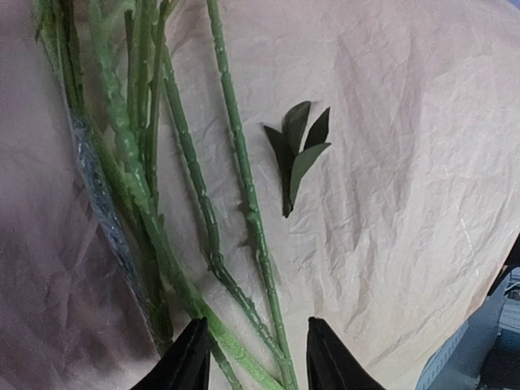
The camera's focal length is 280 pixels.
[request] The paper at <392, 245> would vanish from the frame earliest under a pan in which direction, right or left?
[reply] Left.
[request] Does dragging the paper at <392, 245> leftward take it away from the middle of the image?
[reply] No.
